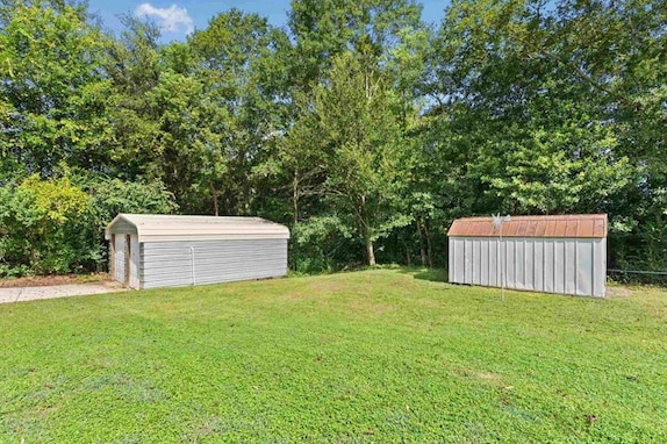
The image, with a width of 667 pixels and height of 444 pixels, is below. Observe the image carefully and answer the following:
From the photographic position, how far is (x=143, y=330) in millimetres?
5225

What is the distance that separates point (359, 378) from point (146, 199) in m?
12.2

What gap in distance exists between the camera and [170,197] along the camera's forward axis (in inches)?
594

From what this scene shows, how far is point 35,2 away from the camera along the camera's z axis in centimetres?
1292

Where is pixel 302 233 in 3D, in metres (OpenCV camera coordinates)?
(-1.19, 0.42, 13.54)

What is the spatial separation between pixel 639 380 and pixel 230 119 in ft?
48.0

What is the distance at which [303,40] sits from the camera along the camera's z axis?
52.1 feet

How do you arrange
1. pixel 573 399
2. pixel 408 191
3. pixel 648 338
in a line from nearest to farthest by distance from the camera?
pixel 573 399 < pixel 648 338 < pixel 408 191

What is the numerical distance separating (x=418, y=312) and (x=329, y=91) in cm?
885

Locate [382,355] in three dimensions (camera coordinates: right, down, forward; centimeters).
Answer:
(58, 157, 421)

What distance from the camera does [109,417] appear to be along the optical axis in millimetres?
2802

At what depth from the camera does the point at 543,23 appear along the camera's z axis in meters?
10.2

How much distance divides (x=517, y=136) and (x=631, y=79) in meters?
2.78

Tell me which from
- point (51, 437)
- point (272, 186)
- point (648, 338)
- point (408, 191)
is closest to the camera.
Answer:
point (51, 437)

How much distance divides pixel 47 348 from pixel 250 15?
16046mm

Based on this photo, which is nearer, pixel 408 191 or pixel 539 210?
pixel 539 210

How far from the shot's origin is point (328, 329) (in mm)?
5300

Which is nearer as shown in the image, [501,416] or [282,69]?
[501,416]

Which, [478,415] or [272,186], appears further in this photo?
[272,186]

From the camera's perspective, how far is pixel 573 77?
34.0ft

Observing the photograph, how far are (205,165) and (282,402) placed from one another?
13.4m

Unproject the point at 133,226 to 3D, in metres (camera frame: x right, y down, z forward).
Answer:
(-5.44, 0.11, 9.52)

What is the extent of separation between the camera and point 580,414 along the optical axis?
2915 millimetres
